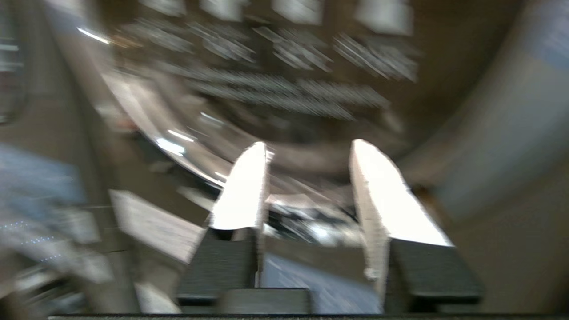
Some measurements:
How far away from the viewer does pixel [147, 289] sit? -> Looks like 64.0cm.
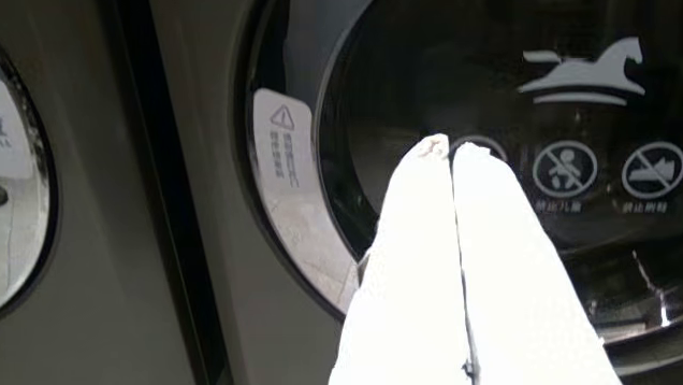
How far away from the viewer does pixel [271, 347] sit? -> Looks like 76.7cm.
